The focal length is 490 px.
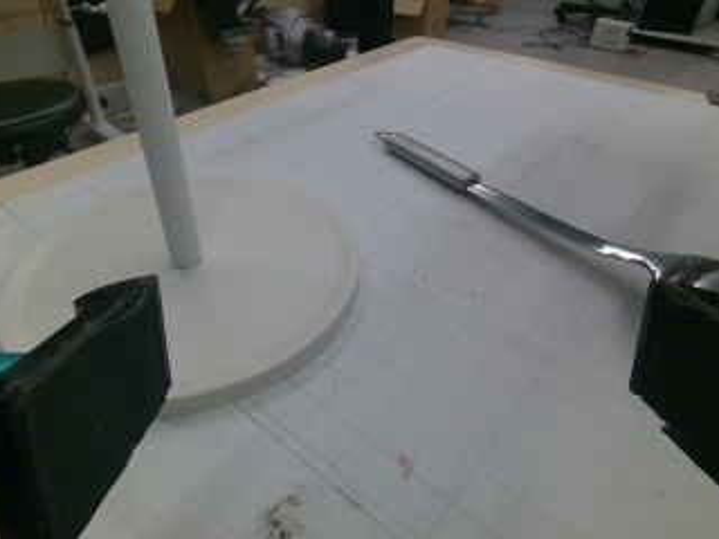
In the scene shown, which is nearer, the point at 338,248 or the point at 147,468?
the point at 147,468

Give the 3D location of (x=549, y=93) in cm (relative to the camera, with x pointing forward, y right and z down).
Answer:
(56.7, 22.0, -20.5)

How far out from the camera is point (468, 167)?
0.416 meters

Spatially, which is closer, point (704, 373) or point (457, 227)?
point (704, 373)

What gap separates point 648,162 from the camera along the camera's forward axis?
432mm

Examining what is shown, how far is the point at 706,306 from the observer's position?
0.076 metres

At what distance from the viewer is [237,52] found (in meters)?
2.083

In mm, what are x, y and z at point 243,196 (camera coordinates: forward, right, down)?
(355, -85, -53)

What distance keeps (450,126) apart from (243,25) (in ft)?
5.890

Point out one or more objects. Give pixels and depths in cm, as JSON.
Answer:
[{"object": "white stand", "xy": [214, 295], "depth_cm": 27.3}, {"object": "ladle", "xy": [551, 218], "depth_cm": 33.7}]

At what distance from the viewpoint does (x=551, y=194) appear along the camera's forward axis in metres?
0.388

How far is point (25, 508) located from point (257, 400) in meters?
0.182

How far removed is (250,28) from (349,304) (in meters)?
2.053

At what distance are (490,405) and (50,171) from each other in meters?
0.396

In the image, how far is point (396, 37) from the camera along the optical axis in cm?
255.1

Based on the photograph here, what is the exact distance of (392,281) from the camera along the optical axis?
11.86 inches

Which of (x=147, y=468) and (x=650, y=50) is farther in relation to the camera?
(x=650, y=50)

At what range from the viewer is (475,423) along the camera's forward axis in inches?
8.86
